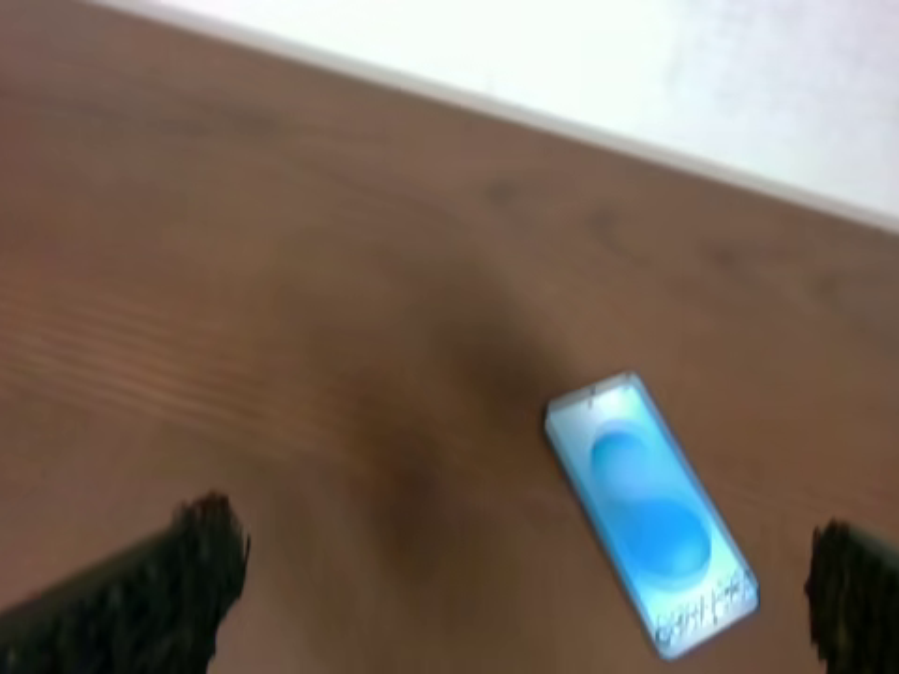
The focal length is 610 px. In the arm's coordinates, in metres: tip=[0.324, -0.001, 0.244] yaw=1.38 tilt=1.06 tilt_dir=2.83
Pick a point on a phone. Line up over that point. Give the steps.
Phone: pixel (680, 564)
Spot straight below the gripper: below the image
Error right in the image ≈ 0.147 m
Error up in the image ≈ 0.063 m
Image right, in the arm's axes = (cos(yaw), sin(yaw)) = (cos(1.38), sin(1.38)) = (0.190, 0.982)
Image up, in the arm's axes = (-sin(yaw), cos(yaw)) = (-0.982, 0.190)
Move = error right · image right + error up · image up = 0.147 · (0.190, 0.982) + 0.063 · (-0.982, 0.190) = (-0.034, 0.156) m
New position = tip + move = (0.324, -0.001) + (-0.034, 0.156) = (0.290, 0.155) m
Length of the move = √((-0.034)² + 0.156²) = 0.160 m
Lined up before moving (within 0.02 m)? 0.160 ≥ 0.02, so no
